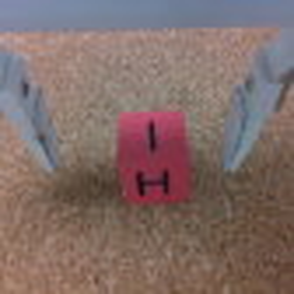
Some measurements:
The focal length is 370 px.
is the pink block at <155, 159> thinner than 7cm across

Yes

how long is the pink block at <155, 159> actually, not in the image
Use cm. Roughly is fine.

4cm

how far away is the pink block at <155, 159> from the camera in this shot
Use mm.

162mm

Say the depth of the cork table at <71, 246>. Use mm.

186mm

